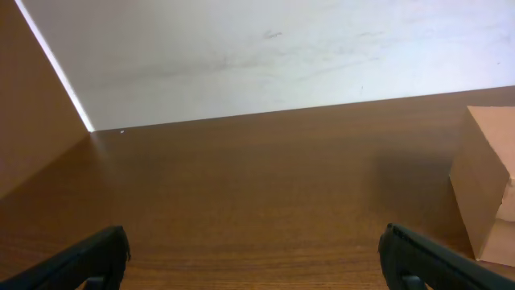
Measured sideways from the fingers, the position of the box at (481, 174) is 21.6 cm to the right.
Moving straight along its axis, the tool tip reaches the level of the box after 14.2 cm.
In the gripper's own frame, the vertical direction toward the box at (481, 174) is down.
